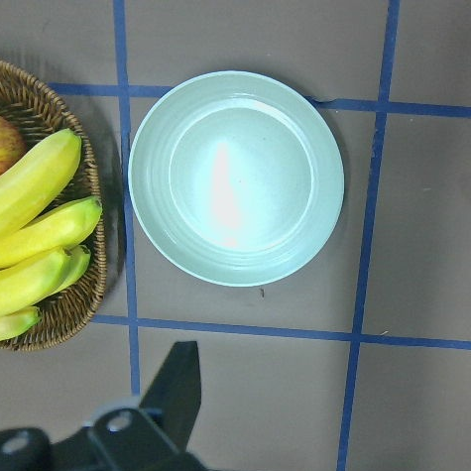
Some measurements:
The distance separating the plate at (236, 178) from the fingertips is 0.307 metres.
